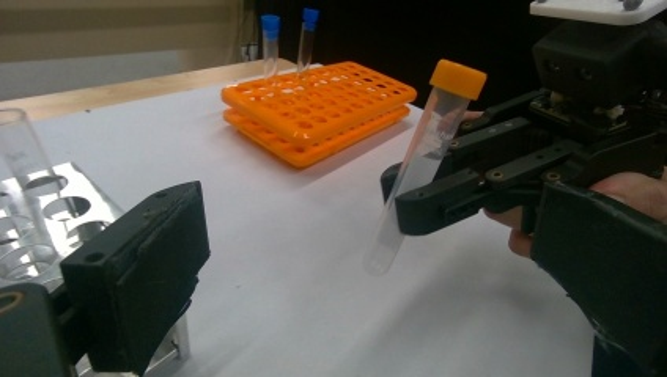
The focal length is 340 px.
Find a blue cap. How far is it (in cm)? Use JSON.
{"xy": [269, 19], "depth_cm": 32.0}
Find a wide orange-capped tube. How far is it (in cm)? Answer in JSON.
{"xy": [456, 79], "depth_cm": 13.3}
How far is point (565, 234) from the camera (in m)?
0.080
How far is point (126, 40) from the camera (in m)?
1.447
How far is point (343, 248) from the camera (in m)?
0.275
